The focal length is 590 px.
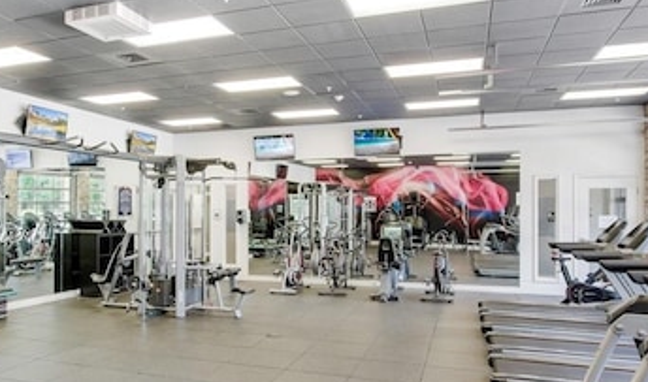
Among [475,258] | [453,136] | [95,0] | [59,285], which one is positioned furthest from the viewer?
[475,258]

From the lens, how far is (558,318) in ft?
22.1

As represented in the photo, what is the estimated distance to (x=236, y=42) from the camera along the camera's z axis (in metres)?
6.22

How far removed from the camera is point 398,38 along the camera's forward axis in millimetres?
6306

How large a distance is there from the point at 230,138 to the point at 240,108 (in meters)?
2.34

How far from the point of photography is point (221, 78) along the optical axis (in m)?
7.67

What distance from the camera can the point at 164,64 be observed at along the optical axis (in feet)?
22.8

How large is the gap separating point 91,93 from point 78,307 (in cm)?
312

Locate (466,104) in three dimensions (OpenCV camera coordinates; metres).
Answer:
(2.17, -1.32, 9.85)

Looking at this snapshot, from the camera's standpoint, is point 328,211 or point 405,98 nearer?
point 405,98

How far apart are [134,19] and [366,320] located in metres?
4.47

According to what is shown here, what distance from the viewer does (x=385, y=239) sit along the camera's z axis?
9.53 m

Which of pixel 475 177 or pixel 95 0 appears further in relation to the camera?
pixel 475 177

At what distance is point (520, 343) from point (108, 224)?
663cm

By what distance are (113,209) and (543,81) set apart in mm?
7452

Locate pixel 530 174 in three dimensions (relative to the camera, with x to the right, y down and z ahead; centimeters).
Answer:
(339, -24, 1057)

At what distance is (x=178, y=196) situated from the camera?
24.1 feet

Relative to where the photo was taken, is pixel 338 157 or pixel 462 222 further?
pixel 462 222

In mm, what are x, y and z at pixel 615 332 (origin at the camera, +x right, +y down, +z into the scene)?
(1224, 613, 2663)

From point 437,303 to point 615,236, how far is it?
2893 millimetres

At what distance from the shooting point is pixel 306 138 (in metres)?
11.5

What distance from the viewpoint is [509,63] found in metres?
7.32

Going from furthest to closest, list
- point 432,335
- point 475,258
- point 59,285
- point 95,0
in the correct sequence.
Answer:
1. point 475,258
2. point 59,285
3. point 432,335
4. point 95,0
